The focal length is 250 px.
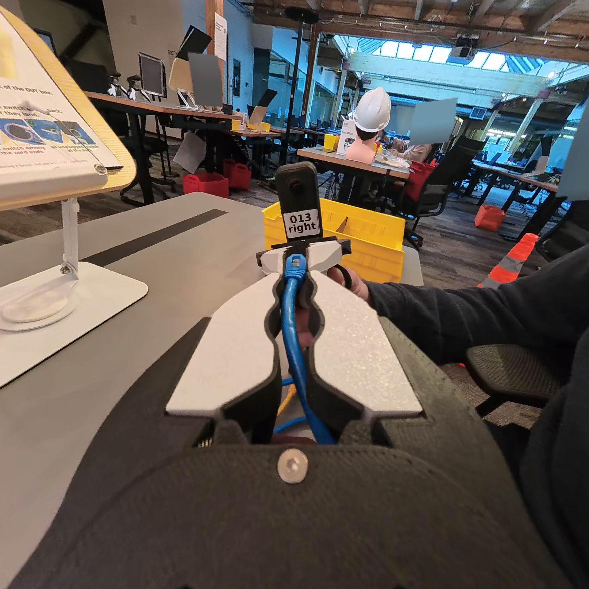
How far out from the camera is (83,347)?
0.299m

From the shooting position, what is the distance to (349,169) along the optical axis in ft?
5.483

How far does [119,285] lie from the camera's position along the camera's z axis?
1.297 feet

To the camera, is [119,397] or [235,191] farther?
[235,191]

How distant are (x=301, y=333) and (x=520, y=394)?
24.1 centimetres

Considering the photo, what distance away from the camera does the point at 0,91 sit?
261mm

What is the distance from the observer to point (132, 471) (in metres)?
0.052

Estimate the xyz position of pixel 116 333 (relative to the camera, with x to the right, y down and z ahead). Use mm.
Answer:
(-233, 51, 324)

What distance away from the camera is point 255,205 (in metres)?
3.111

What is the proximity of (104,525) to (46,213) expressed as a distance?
2945 mm

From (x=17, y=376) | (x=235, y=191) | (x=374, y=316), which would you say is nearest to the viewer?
(x=374, y=316)

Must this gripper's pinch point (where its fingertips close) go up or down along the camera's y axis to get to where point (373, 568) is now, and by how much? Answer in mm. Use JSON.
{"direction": "down", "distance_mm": 52}

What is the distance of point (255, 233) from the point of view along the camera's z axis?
65.3cm

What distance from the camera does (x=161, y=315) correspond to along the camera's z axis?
362mm

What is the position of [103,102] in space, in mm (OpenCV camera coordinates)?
(-1543, -1556, 2000)

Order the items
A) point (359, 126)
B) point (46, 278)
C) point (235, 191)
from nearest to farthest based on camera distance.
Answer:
1. point (46, 278)
2. point (359, 126)
3. point (235, 191)

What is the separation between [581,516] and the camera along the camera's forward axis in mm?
187

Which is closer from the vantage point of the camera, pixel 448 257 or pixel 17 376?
pixel 17 376

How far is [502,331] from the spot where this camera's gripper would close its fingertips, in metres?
0.338

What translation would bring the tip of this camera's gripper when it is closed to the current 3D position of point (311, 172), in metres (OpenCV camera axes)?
(0.017, -0.118, 0.116)

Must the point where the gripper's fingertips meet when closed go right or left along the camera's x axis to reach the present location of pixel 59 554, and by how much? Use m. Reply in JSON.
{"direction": "left", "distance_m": 0.040}

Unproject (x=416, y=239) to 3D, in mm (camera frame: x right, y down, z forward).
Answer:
(1392, -627, 2814)

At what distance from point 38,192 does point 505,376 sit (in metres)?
0.536

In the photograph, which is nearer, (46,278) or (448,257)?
(46,278)

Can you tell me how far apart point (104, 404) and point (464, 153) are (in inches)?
106.14

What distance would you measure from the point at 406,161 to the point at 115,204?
263.7cm

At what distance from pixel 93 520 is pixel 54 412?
0.285m
